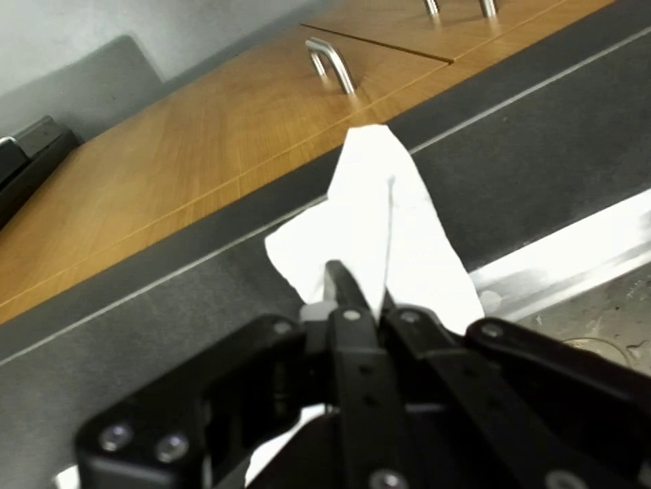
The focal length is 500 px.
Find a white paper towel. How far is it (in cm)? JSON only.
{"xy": [374, 228], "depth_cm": 17.0}
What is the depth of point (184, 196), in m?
0.35
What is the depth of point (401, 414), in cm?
8.6
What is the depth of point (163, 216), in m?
0.34
